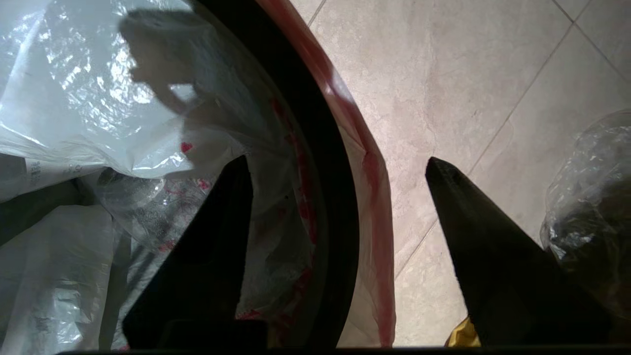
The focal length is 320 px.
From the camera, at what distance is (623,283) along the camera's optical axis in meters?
0.47

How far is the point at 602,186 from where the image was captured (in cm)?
48.0

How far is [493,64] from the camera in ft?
1.38

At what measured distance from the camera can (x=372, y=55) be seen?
1.269 feet

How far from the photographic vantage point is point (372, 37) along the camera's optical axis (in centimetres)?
38.1

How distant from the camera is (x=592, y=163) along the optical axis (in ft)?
1.56

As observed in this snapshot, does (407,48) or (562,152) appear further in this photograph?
(562,152)

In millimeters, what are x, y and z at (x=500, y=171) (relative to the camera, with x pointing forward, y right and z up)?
(466, 276, 13)

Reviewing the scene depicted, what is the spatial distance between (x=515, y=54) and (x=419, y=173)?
207 millimetres

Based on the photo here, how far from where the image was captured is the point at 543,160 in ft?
1.56

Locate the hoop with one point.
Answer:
(342, 197)

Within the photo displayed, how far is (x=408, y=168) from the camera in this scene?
0.43 meters

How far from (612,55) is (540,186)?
0.697 ft

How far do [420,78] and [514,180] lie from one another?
22.3cm

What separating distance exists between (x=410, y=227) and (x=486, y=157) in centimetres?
15.0

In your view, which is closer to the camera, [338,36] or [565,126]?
[338,36]

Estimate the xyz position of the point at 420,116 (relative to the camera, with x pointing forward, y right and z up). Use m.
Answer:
(0.419, 0.140, 0.084)
